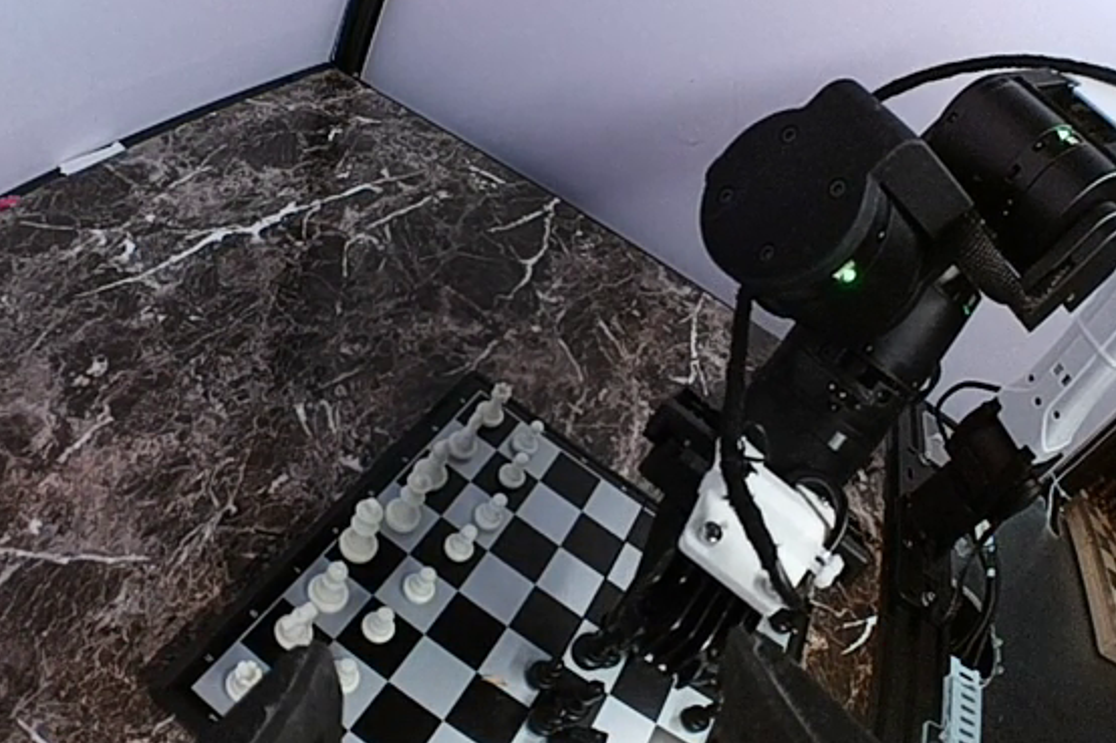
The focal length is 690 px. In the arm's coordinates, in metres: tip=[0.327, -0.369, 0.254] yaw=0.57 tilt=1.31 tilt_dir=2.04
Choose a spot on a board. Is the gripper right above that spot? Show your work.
Board: pixel (436, 715)
Where the gripper would land: below the picture
Gap right in the picture ≈ 0.042 m
Gap up in the picture ≈ 0.060 m
Picture right, in the arm's axes = (cos(yaw), sin(yaw)) = (cos(0.57), sin(0.57)) = (0.842, 0.540)
Picture up, in the arm's axes = (-sin(yaw), cos(yaw)) = (-0.540, 0.842)
Move = gap right * picture right + gap up * picture up = 0.042 * (0.842, 0.540) + 0.060 * (-0.540, 0.842) = (0.003, 0.073) m
Target = tip + move = (0.327, -0.369) + (0.003, 0.073) = (0.330, -0.296) m
Distance to move = sqrt(0.003^2 + 0.073^2) = 0.073 m
Lined up (within 0.02 m)? 0.073 >= 0.02, so no
